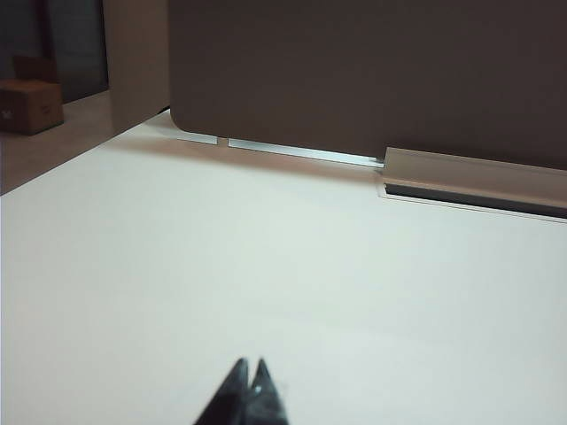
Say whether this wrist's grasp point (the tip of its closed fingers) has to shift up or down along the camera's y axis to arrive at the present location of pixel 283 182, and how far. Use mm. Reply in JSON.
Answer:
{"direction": "up", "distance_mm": 90}

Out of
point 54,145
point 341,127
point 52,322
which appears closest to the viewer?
point 52,322

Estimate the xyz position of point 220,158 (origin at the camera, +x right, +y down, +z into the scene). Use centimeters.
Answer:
(-13.2, -10.2, 74.8)

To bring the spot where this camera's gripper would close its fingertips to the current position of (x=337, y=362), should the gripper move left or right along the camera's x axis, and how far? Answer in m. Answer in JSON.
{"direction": "right", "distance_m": 0.047}

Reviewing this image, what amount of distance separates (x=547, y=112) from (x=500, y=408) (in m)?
0.584

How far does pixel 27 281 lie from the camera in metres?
0.380

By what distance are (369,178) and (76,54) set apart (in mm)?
3386

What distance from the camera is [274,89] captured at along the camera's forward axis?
74.1 centimetres

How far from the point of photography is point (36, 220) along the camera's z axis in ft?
1.581

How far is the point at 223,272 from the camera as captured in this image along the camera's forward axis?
0.426 metres

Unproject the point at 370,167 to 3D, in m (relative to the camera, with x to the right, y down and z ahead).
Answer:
(0.158, -0.091, 0.797)

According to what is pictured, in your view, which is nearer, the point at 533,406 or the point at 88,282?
the point at 533,406

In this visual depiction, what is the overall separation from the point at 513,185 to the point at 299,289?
0.526 m

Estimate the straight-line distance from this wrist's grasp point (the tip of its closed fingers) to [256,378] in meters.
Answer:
0.227

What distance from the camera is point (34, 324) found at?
333 mm

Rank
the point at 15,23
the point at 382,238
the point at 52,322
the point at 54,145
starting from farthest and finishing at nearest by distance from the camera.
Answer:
the point at 15,23 → the point at 54,145 → the point at 382,238 → the point at 52,322

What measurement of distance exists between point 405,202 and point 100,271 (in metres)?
0.456

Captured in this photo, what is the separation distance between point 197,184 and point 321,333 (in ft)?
1.178

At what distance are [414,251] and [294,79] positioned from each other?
392 mm

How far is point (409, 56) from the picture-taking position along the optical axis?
0.683 meters

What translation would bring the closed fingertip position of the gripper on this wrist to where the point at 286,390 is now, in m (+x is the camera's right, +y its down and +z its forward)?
(0.006, 0.093, 0.204)

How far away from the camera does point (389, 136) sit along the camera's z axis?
75.6cm

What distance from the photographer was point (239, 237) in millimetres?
494

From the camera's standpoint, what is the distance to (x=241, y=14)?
68.4 centimetres

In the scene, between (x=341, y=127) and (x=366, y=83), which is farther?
(x=341, y=127)

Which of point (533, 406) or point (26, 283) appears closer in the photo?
point (533, 406)

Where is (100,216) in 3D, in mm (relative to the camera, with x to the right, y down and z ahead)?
(-239, 4, 507)
